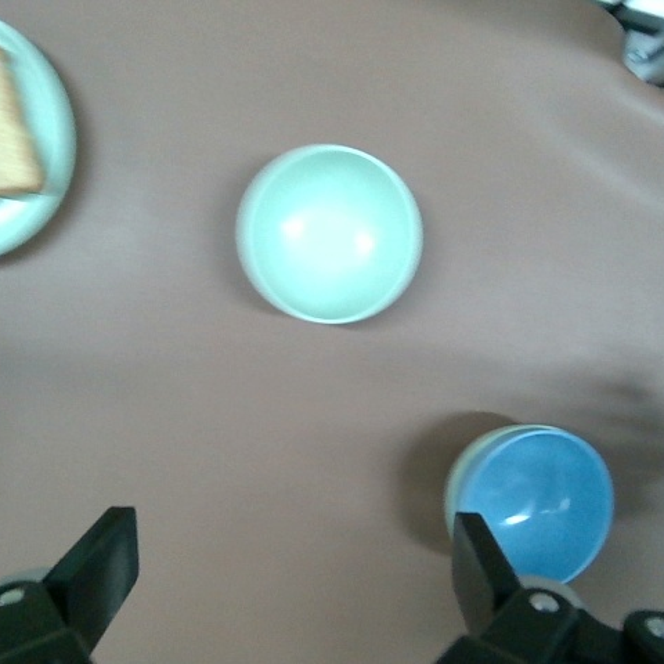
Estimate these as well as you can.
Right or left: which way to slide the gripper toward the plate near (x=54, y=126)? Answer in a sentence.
With respect to the fingers, the plate near (x=54, y=126) is located on the left.

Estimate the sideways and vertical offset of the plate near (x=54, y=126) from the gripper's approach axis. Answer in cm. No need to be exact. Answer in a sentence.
To line the gripper up with the plate near (x=54, y=126) in its own frame, it should move 21 centimeters to the left and 21 centimeters up.

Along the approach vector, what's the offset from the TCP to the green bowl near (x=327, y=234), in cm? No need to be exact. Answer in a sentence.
The fingertips would come level with the green bowl near (x=327, y=234) after a forward move of 30 centimeters.

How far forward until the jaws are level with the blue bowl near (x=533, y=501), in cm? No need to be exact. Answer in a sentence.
Along the gripper's pointing direction, the blue bowl near (x=533, y=501) lies ahead of the fingertips by 30 centimeters.

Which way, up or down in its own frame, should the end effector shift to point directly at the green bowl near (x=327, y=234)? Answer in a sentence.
In gripper coordinates, the vertical direction toward the green bowl near (x=327, y=234) is up.

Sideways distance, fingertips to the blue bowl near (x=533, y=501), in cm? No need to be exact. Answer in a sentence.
Measured left/right from the fingertips, the blue bowl near (x=533, y=501) sits 19 centimeters to the right.

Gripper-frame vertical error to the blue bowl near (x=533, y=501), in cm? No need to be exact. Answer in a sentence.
In the end effector's frame, the vertical correction needed to align with the blue bowl near (x=533, y=501) is 11 centimeters down.

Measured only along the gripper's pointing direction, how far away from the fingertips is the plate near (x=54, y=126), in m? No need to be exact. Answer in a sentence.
Projected onto the approach axis, the distance from the fingertips to the plate near (x=54, y=126) comes to 0.28 meters.

